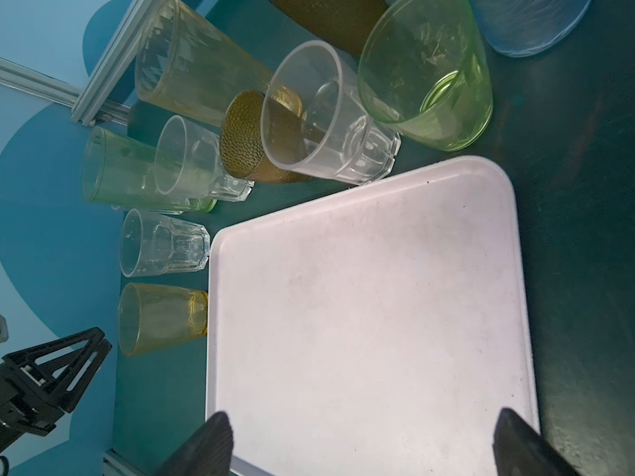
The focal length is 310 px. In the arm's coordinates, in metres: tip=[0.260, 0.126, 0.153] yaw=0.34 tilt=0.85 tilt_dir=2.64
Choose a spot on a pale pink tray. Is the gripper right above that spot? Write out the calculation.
Pale pink tray: pixel (368, 307)
Going straight down, the gripper lands at: (484, 364)
Offset right in the image ≈ -0.095 m
Offset up in the image ≈ 0.035 m
Image right, in the arm's axes = (cos(yaw), sin(yaw)) = (cos(0.34), sin(0.34)) = (0.943, 0.333)
Image up, in the arm's axes = (-sin(yaw), cos(yaw)) = (-0.333, 0.943)
Move = offset right · image right + offset up · image up = -0.095 · (0.943, 0.333) + 0.035 · (-0.333, 0.943) = (-0.101, 0.001) m
New position = tip + move = (0.260, 0.126) + (-0.101, 0.001) = (0.159, 0.127) m
Length of the move = √((-0.101)² + 0.001²) = 0.101 m
Lined up (within 0.02 m)? 0.101 ≥ 0.02, so no
